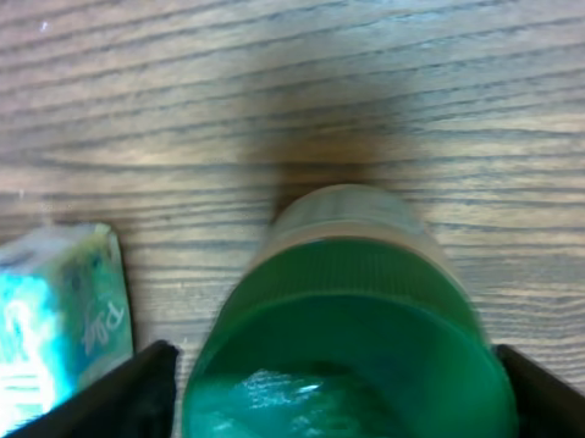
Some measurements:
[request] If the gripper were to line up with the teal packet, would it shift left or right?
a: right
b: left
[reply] b
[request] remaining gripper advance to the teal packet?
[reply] 19 mm
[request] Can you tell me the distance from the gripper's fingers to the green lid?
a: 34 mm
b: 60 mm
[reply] a
